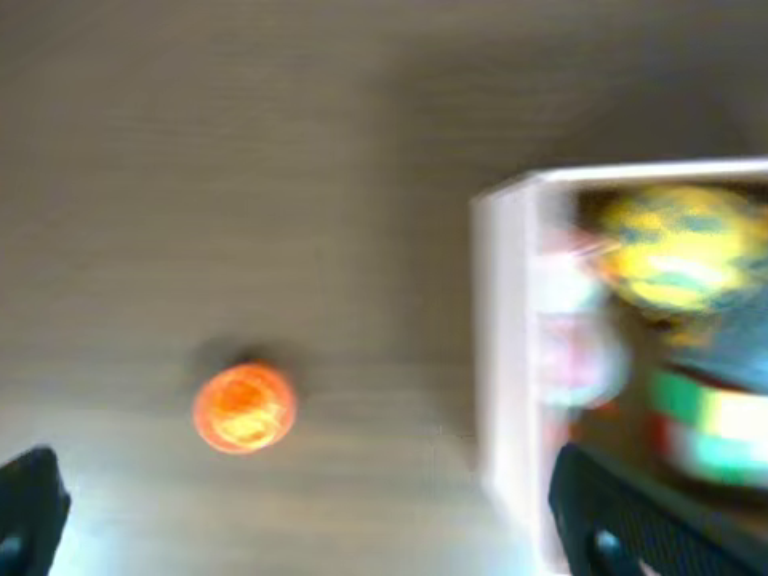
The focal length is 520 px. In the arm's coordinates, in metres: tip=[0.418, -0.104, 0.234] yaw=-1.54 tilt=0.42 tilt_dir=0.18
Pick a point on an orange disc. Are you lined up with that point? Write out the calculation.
Orange disc: at (245, 407)
Spot straight below the gripper: (338, 328)
Offset right in the image ≈ -0.055 m
Offset up in the image ≈ -0.046 m
Image right, in the arm's axes = (cos(yaw), sin(yaw)) = (cos(-1.54), sin(-1.54)) = (0.031, -1.000)
Image up, in the arm's axes = (-sin(yaw), cos(yaw)) = (1.000, 0.031)
Move = offset right × image right + offset up × image up = -0.055 × (0.031, -1.000) + (-0.046) × (1.000, 0.031) = (-0.048, 0.054) m
Target = tip + move = (0.418, -0.104) + (-0.048, 0.054) = (0.370, -0.050) m
Distance to move = √((-0.048)² + 0.054²) = 0.072 m
Lined up (within 0.02 m)? 0.072 ≥ 0.02, so no
